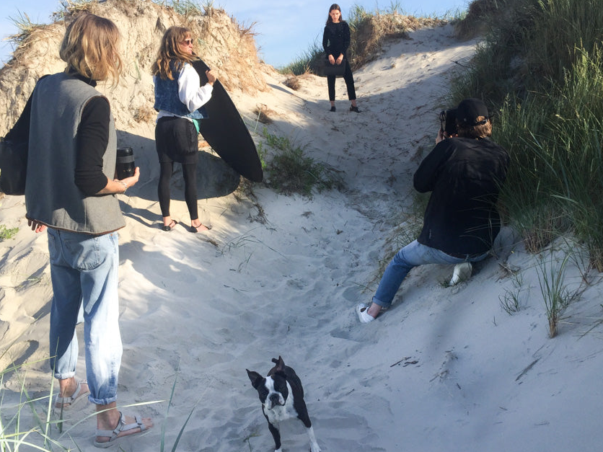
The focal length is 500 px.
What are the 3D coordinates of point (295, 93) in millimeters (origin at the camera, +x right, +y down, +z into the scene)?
(-118, -2684, 10145)

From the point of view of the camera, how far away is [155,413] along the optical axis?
3.17 metres

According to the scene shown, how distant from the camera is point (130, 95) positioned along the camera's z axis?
6982 mm

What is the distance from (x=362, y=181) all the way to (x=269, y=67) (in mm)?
5554

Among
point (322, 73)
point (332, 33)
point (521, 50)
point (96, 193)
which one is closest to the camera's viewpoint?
point (96, 193)

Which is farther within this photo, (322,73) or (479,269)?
(322,73)

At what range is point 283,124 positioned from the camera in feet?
26.7

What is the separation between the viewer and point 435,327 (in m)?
3.40

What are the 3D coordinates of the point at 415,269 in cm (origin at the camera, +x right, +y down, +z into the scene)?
(105, 41, 458)

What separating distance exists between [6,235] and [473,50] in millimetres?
9544

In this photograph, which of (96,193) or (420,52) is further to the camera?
(420,52)

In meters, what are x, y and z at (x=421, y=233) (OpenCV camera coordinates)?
(0.92, 0.06, 3.79)

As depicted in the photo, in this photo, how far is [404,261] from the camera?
3.93 metres

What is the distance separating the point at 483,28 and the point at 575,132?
907cm

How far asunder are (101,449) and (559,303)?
8.39 feet

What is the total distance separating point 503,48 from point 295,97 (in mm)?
3863

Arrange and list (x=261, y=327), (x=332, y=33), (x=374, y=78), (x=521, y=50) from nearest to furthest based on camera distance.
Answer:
(x=261, y=327), (x=521, y=50), (x=332, y=33), (x=374, y=78)

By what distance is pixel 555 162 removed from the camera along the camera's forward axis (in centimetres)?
356

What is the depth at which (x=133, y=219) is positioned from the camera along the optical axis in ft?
18.5

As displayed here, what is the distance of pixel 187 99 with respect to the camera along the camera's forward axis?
494 centimetres

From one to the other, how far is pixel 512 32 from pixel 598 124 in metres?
4.98

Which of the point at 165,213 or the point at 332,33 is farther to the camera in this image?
the point at 332,33

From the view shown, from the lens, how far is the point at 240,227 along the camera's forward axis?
6.04 meters
